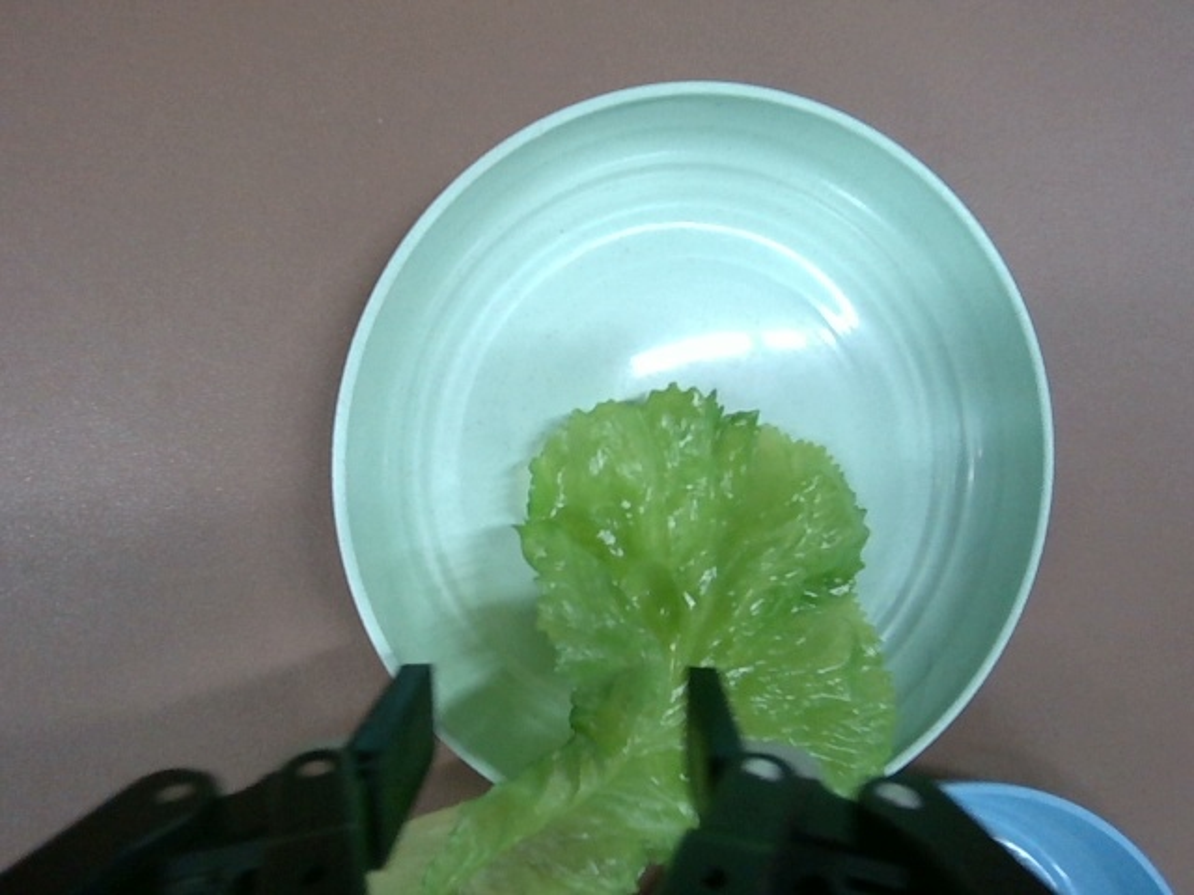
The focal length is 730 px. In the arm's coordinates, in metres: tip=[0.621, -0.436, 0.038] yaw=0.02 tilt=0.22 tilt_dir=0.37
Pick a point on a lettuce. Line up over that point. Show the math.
Lettuce: pixel (698, 580)
Spot straight below the gripper: (540, 683)
Gap right in the picture ≈ 0.039 m
Gap up in the picture ≈ 0.030 m
Picture right, in the arm's axes = (cos(yaw), sin(yaw)) = (cos(0.02), sin(0.02)) = (1.000, 0.020)
Picture up, in the arm's axes = (-sin(yaw), cos(yaw)) = (-0.020, 1.000)
Move = gap right × picture right + gap up × picture up = 0.039 × (1.000, 0.020) + 0.030 × (-0.020, 1.000) = (0.038, 0.031) m
Goal = tip + move = (0.621, -0.436) + (0.038, 0.031) = (0.659, -0.405) m
Length of the move = √(0.038² + 0.031²) = 0.049 m
Lined up before moving (within 0.02 m)? 0.049 ≥ 0.02, so no
